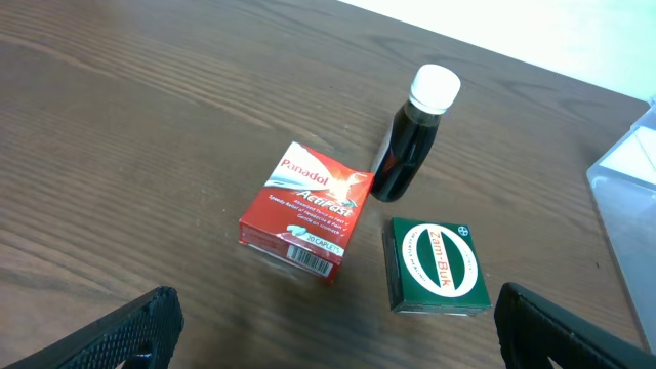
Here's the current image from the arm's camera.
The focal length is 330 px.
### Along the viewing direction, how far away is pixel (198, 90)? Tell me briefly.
33.0 centimeters, roughly.

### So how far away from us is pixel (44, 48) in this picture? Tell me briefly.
Somewhere near 32.1 centimeters.

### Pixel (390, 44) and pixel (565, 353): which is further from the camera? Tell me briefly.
Pixel (390, 44), I'd say.

